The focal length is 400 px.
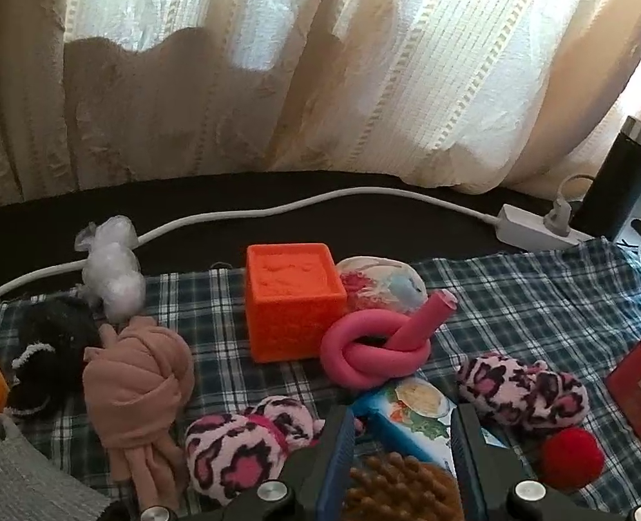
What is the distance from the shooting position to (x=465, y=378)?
0.701ft

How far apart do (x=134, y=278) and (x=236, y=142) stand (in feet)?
0.645

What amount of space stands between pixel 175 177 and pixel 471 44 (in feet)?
1.028

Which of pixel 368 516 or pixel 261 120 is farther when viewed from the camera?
pixel 261 120

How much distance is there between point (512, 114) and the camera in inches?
13.30

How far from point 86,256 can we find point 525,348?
363 millimetres

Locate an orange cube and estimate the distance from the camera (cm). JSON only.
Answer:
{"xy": [293, 298], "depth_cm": 21.2}

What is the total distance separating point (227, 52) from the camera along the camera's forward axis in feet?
1.014

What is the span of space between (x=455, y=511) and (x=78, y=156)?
0.420m

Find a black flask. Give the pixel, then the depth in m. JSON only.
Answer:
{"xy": [621, 181], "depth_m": 0.368}

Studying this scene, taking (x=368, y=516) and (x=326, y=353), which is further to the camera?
(x=326, y=353)

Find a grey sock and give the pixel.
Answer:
(29, 503)

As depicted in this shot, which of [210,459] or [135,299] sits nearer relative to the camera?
[210,459]

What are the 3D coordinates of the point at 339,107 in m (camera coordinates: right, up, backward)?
(0.013, 0.144, -0.355)

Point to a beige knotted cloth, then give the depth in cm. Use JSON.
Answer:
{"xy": [138, 382], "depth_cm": 15.3}

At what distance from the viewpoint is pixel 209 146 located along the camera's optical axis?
38.4 cm

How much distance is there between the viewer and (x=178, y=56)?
0.309 metres

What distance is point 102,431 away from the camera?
148 millimetres

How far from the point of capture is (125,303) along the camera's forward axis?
0.765ft

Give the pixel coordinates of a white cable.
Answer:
(218, 215)

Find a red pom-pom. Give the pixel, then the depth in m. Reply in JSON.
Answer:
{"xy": [574, 454], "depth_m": 0.164}

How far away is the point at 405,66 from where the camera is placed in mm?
314

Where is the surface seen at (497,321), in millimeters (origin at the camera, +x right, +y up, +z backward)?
(142, -48, -294)
